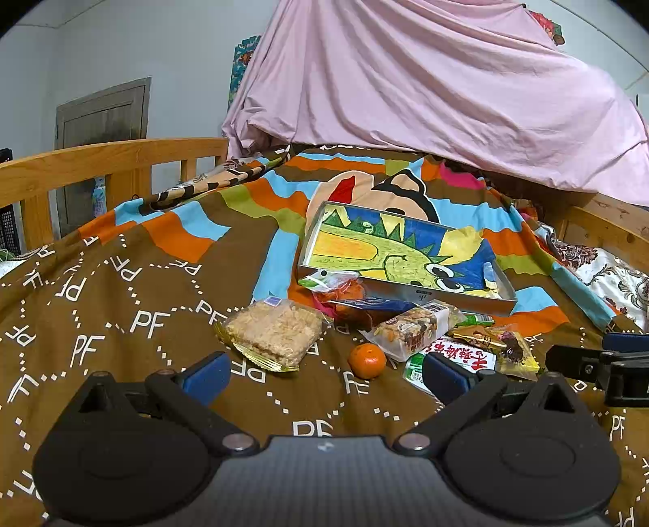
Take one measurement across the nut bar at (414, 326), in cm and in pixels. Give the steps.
Actual span: about 4.6 cm
Edges: (405, 311), (426, 347)
Span in the image = sqrt((426 - 405)^2 + (347 - 311)^2) = 42 px
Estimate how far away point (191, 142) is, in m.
0.620
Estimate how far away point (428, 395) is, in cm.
26.0
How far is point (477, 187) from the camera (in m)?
0.717
